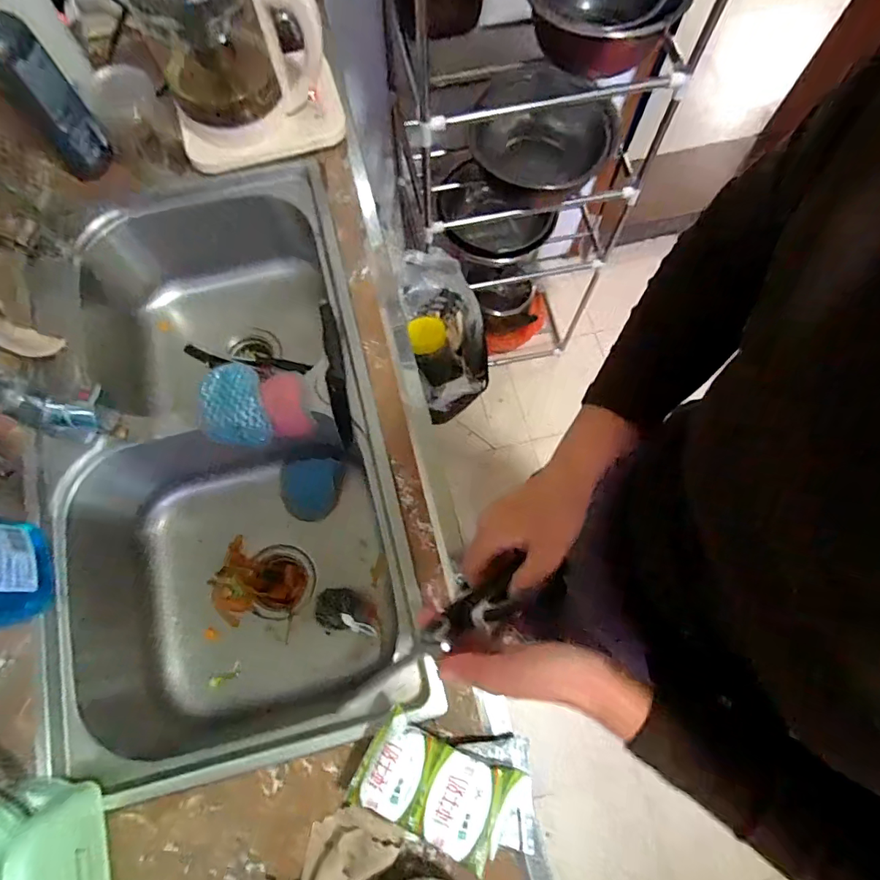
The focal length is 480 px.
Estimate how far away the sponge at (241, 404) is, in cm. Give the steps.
Endpoints: (235, 362), (235, 445)
True size ≈ 11.0 cm
Size in pixels = 445 - 362 = 83 px
Distance = focal length · true size / size in pixels = 480 · 11.0 / 83 = 63.6 cm
